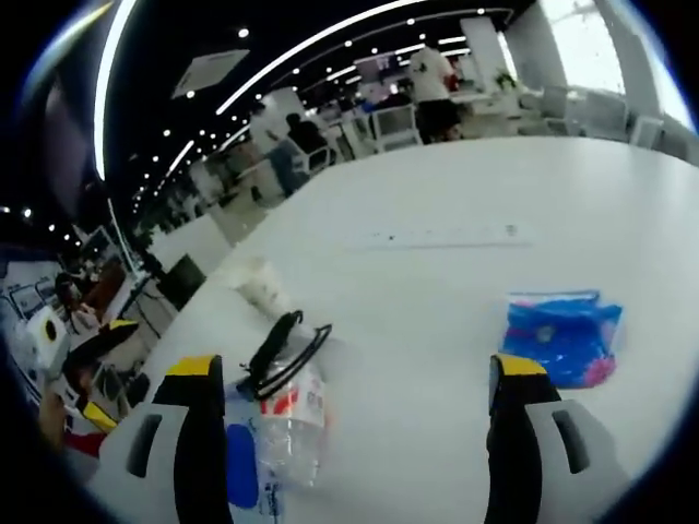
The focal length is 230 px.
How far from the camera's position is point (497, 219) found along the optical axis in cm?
31.4

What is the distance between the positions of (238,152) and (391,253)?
557.6 centimetres

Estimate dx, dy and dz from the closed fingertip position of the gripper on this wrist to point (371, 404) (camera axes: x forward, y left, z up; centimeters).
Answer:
(5.7, -0.5, -8.2)

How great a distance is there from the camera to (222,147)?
432.5 centimetres

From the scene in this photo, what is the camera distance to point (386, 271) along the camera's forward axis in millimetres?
326

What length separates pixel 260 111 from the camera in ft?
9.304

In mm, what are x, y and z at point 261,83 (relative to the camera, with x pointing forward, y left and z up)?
(3831, 2098, 3950)

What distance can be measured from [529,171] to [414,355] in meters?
0.476

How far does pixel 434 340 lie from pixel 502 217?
23.7 centimetres

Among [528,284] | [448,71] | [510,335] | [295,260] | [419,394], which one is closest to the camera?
[510,335]

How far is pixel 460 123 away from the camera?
2.057m

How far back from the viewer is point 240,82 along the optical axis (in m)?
3.227

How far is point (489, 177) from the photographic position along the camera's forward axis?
425 mm

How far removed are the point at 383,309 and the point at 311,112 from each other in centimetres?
345.4

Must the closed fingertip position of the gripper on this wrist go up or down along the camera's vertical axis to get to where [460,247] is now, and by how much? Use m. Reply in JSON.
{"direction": "up", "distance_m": 0.070}

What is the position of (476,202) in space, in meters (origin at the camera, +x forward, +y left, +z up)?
(0.372, -0.222, 0.101)

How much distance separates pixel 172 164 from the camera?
12.276 feet

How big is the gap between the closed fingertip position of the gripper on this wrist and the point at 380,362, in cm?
10.6

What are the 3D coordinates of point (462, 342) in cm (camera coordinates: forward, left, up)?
(20.0, -10.6, -8.3)

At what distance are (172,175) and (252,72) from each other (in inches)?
113.31

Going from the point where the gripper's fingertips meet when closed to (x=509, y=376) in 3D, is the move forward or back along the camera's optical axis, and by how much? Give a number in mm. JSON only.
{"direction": "back", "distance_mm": 56}

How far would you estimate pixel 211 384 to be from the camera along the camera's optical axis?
0.223 feet

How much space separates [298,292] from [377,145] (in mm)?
2077

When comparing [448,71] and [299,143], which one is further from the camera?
[299,143]

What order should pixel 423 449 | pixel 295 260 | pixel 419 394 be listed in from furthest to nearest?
pixel 295 260 → pixel 419 394 → pixel 423 449

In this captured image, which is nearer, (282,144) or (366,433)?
(366,433)

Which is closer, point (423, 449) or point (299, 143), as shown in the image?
point (423, 449)
